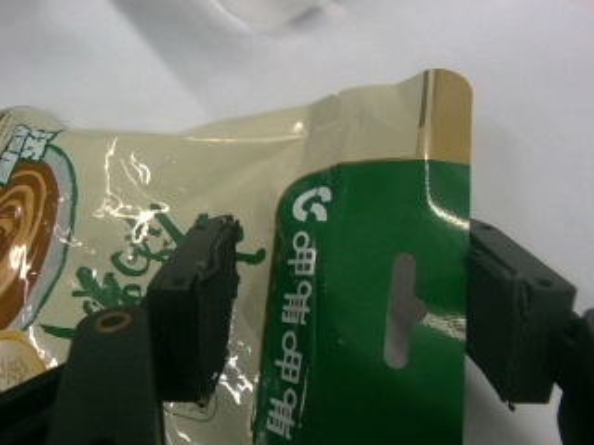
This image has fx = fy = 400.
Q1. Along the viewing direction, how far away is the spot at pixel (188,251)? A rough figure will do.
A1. I'd estimate 8 centimetres.

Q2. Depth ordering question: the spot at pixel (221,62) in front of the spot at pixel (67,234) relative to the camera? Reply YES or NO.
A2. NO.

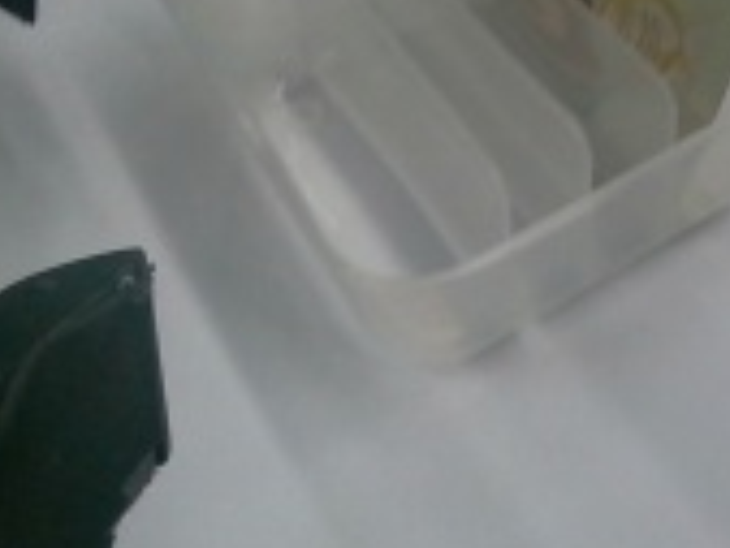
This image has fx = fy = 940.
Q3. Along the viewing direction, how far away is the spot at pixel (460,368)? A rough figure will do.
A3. I'd estimate 25 centimetres.

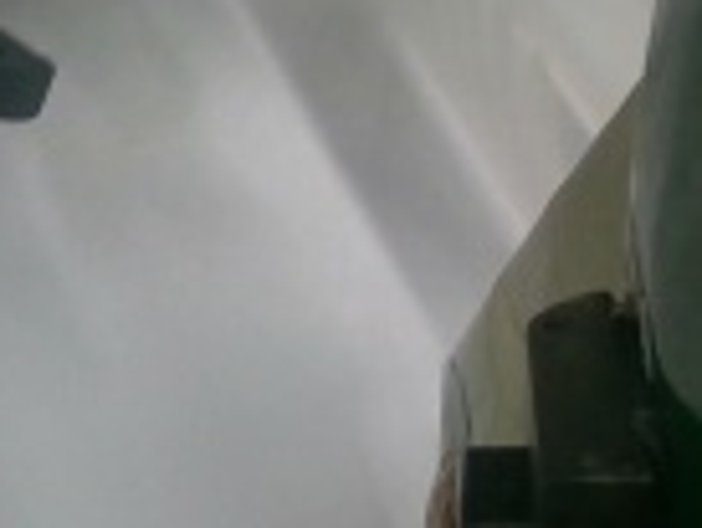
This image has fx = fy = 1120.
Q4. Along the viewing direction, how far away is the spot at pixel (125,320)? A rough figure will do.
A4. I'd estimate 30 centimetres.

